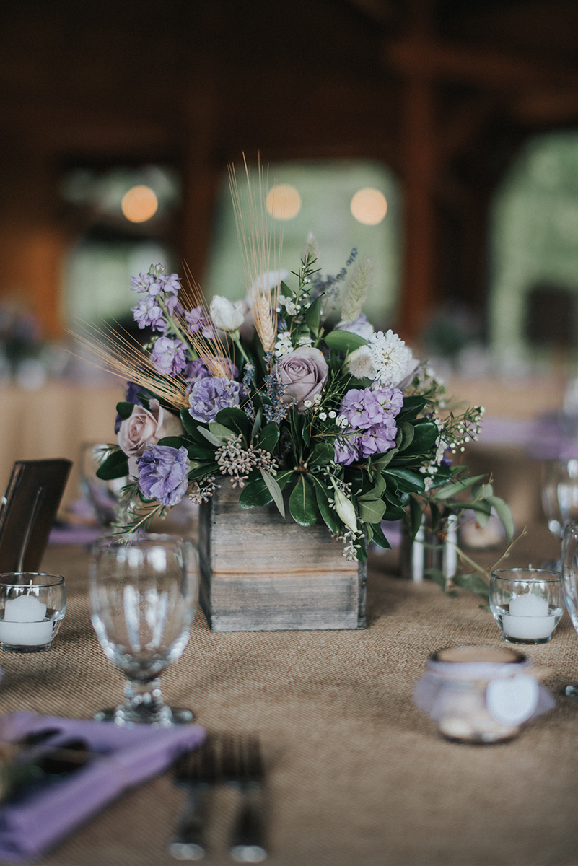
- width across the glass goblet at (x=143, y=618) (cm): 8
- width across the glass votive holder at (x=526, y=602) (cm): 7
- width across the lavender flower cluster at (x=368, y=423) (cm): 6
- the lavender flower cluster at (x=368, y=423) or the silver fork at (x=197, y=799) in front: silver fork
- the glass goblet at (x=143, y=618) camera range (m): 1.04
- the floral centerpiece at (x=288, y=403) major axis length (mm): 407
